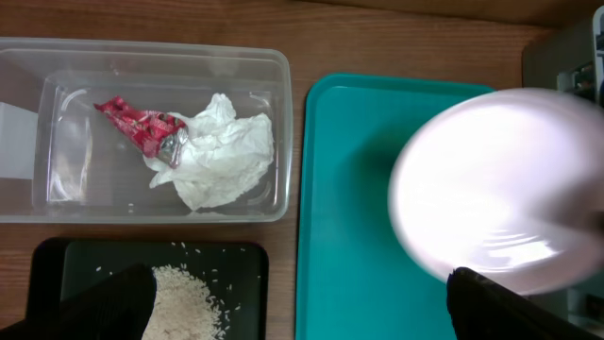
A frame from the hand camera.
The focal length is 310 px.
Along the gripper's pointing direction, how far is the fingertip plane from the rice at (185, 316)? I need it in cm. Just the number. -> 19.4
Along the gripper's pointing direction, how far is the fingertip plane from the teal tray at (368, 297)? I need it in cm. Just the number. -> 22.8
Along the gripper's pointing direction, how far is the fingertip plane from the red-and-silver wrapper? I need it in cm. Just the number. -> 27.0
Looking at the image, how far left or right of the fingertips is the red-and-silver wrapper? I need it in cm. Just the number. Use signs: + is right. -> -17.4
